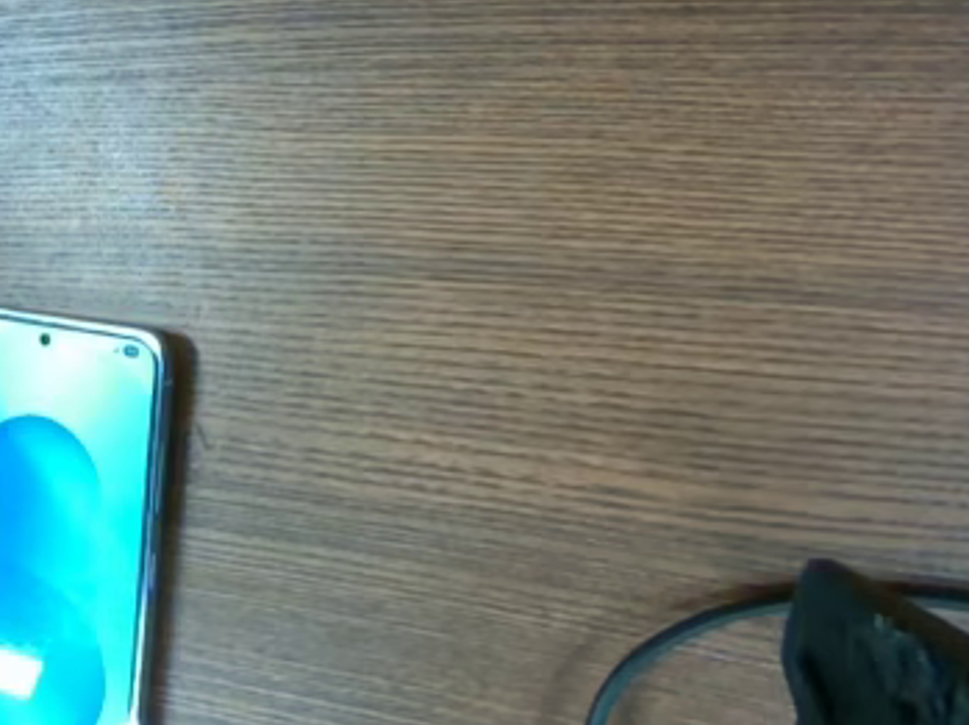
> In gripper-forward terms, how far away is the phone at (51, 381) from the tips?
I'd say 12.8 cm.
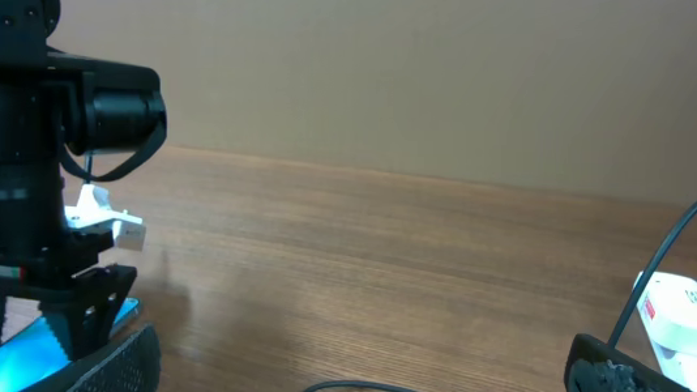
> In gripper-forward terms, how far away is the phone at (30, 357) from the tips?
I'd say 13.4 cm.
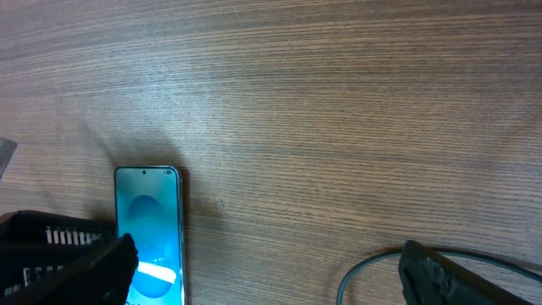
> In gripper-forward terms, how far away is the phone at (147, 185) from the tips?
I'd say 13.4 cm.
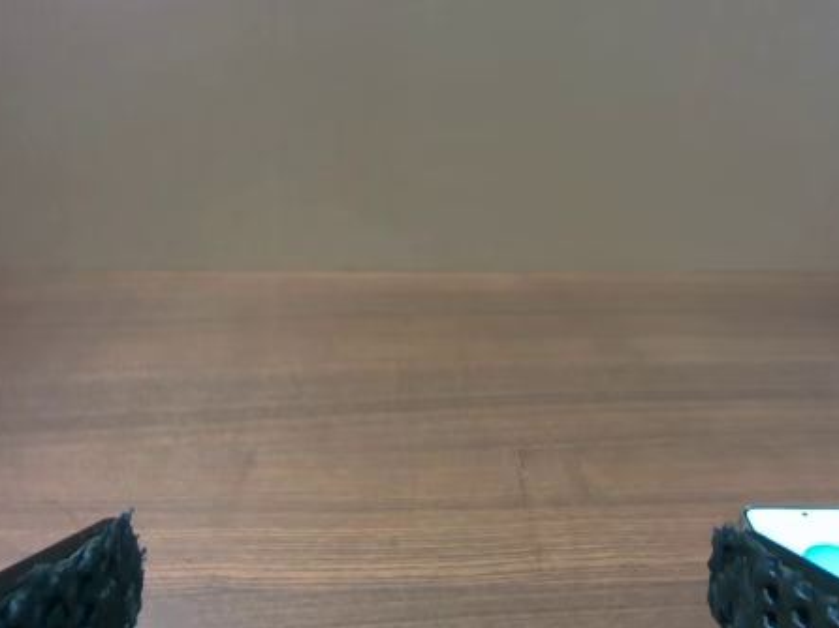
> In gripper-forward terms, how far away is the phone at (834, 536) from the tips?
I'd say 16.9 cm.
